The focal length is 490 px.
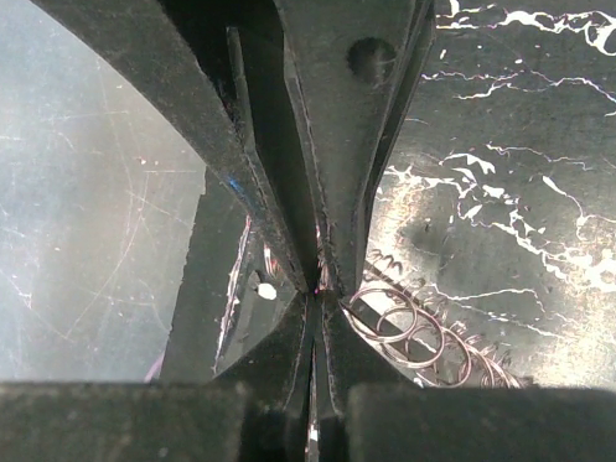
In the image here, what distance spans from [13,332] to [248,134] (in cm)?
55.5

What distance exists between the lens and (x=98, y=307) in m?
0.487

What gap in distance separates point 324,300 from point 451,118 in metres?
0.268

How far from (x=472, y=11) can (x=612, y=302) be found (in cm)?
22.7

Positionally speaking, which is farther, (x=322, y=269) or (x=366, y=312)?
(x=366, y=312)

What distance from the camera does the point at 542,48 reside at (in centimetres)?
33.5

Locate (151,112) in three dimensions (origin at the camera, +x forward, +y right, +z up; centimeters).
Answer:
(46.4, -14.8, 11.3)

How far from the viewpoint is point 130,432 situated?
31 mm

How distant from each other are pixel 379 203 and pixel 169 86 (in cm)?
30.3

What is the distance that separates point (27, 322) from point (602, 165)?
559 mm

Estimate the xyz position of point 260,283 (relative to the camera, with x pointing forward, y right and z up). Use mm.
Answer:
(417, -40, -45)

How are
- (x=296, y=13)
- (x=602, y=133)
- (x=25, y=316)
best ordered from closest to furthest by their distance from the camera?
1. (x=296, y=13)
2. (x=602, y=133)
3. (x=25, y=316)

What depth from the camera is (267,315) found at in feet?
1.366

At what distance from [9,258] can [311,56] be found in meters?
0.571

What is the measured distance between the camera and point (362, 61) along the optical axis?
0.076 metres

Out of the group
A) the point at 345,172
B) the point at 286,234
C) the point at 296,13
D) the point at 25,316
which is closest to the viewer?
the point at 296,13

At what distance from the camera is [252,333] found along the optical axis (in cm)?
42.1

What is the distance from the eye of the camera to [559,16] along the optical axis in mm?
331

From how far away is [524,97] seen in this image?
33.8 centimetres

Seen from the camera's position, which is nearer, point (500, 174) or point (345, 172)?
point (345, 172)

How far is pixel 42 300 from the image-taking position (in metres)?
0.518

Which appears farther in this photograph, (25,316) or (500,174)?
(25,316)

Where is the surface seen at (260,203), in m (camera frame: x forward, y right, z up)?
(0.111, -0.011, 0.006)
